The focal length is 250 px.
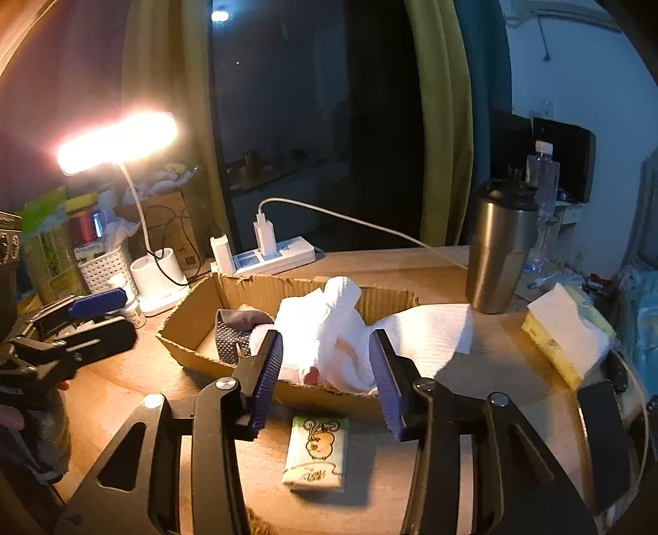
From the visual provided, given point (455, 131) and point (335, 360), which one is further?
point (455, 131)

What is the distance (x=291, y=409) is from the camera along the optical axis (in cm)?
21.6

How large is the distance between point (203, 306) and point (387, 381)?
28.5 cm

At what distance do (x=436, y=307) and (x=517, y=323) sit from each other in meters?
0.175

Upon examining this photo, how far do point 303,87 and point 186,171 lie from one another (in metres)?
0.431

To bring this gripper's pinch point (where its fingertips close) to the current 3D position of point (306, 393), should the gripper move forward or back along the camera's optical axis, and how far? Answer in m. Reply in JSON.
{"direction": "forward", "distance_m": 0.045}

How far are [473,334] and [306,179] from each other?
2.107ft

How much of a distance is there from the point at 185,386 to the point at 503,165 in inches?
61.12

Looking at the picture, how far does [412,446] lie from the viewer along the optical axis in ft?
0.556

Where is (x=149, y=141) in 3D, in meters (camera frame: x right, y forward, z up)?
(-0.209, 0.219, 0.152)

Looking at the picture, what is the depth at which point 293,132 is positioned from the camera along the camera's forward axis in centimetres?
66.6

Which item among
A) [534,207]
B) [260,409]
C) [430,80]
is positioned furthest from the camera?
[430,80]

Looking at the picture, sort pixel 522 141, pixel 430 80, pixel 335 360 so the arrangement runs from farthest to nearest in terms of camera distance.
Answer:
pixel 522 141 > pixel 430 80 > pixel 335 360

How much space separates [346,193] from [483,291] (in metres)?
0.607

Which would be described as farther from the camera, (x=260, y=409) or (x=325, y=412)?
(x=325, y=412)

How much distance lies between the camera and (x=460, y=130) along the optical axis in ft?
2.259

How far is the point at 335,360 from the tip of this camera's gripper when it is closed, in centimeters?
6.2

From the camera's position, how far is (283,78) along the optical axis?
583 mm

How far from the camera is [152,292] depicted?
0.375m

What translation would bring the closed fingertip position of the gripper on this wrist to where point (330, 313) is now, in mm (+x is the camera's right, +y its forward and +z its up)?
(3, 65, 2)

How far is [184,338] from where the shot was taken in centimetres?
26.7

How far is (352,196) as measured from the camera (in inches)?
32.10

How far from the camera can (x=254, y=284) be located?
308mm

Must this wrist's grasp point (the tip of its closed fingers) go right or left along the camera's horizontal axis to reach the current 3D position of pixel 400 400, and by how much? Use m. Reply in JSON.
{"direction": "right", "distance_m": 0.023}

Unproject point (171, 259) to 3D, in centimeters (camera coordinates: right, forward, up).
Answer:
(-27.3, 38.9, 1.8)

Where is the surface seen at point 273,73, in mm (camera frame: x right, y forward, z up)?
(-151, 567, 568)
